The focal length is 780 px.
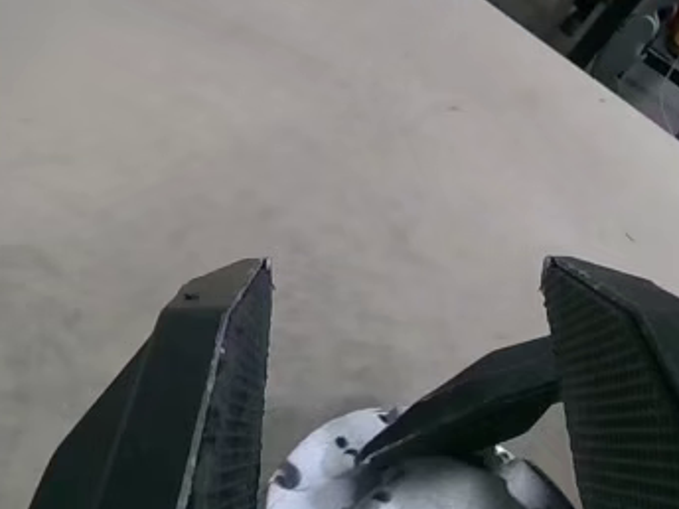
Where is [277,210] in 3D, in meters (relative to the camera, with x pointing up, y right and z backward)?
(0.015, -0.022, -0.270)

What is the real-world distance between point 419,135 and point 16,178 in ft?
0.590

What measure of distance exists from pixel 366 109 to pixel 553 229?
0.100 meters

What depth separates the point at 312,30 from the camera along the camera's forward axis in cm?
36.1

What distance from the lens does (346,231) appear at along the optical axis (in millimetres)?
280

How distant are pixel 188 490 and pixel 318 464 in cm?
11.1

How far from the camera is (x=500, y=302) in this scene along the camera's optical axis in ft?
0.971

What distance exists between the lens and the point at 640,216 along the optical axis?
0.397 meters

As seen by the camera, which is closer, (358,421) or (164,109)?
(358,421)

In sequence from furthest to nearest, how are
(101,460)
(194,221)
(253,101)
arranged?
1. (253,101)
2. (194,221)
3. (101,460)

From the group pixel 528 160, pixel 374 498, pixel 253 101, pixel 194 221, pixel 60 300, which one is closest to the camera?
pixel 374 498

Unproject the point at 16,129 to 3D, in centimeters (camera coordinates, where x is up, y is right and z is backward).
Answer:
(3.8, -9.9, -23.7)

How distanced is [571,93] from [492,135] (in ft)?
0.346

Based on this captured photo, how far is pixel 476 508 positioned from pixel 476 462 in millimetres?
12

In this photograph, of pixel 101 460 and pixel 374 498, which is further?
pixel 374 498

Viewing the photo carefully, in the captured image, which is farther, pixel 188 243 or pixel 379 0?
pixel 379 0

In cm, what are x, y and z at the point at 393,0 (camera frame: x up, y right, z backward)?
(13.9, 3.0, -42.2)

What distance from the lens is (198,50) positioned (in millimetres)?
308

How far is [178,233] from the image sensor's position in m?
0.242

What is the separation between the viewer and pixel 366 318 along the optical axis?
25.7cm

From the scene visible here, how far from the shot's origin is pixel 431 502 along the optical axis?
16.7 cm

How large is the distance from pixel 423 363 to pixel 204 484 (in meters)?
0.193

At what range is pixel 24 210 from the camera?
0.219 meters
